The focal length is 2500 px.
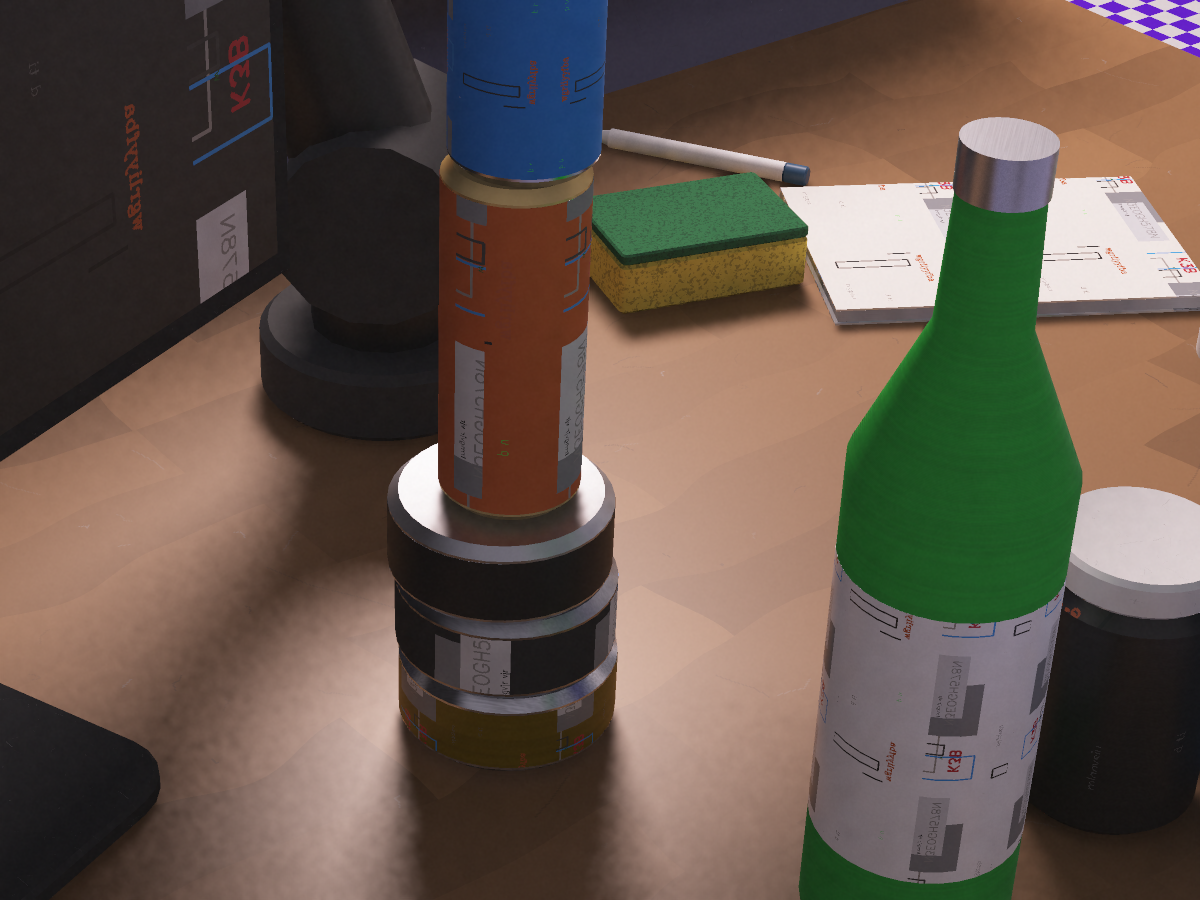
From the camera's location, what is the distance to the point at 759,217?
1.279 meters

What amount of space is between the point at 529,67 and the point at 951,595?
21.8 centimetres

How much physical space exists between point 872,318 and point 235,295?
1.223 feet

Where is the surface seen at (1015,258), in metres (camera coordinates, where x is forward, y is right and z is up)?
(0.750, 0.124, 0.057)

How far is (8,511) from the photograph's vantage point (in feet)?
3.575

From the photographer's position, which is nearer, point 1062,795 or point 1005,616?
point 1005,616

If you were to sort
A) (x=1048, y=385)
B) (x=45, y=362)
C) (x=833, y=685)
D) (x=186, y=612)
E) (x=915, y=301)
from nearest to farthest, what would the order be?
1. (x=1048, y=385)
2. (x=833, y=685)
3. (x=45, y=362)
4. (x=186, y=612)
5. (x=915, y=301)

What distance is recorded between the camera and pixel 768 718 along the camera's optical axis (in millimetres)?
989

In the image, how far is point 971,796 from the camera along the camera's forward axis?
0.834 m

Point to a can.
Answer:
[512, 342]

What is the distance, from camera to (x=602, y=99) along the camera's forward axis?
84.4 cm

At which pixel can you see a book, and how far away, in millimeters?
(905, 233), 1325 millimeters

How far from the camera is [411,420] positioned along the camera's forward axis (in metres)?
1.142

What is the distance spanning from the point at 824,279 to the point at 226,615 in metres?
0.396

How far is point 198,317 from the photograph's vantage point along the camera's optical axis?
100.2 centimetres

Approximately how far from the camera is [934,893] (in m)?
0.856

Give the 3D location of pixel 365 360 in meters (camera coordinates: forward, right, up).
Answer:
(1.141, -0.107, 0.041)

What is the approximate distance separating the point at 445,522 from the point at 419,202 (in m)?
0.225
